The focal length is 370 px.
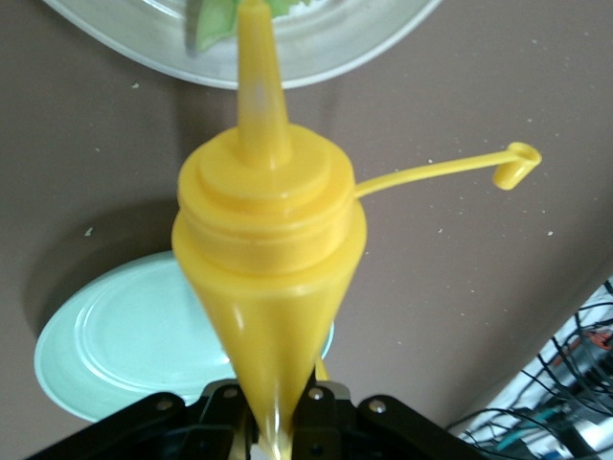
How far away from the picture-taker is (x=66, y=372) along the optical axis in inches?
10.03

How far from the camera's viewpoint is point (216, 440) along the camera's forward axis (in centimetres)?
8.9

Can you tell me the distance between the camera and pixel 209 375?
0.32m

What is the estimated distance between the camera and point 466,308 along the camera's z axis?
1.269ft

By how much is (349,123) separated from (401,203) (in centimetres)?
8.0

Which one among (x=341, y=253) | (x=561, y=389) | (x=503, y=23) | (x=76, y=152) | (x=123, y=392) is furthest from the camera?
(x=561, y=389)

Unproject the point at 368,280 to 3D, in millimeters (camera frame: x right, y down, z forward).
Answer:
(50, 41, 312)

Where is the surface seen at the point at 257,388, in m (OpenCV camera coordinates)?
(-0.015, 0.046, 0.107)

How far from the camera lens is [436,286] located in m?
0.35

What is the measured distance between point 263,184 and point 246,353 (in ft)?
0.15

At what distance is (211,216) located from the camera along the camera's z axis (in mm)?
77

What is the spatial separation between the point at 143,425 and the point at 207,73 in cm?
13.3

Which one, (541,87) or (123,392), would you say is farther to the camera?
(123,392)

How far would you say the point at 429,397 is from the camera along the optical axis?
1.671 feet

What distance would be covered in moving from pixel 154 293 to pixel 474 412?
0.58m

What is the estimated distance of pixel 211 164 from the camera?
0.08 meters

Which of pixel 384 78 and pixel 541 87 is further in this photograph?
pixel 541 87

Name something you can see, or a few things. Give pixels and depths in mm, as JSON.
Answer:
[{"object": "beige plate", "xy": [316, 57], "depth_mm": 169}, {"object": "bottle", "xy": [269, 249], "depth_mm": 81}]
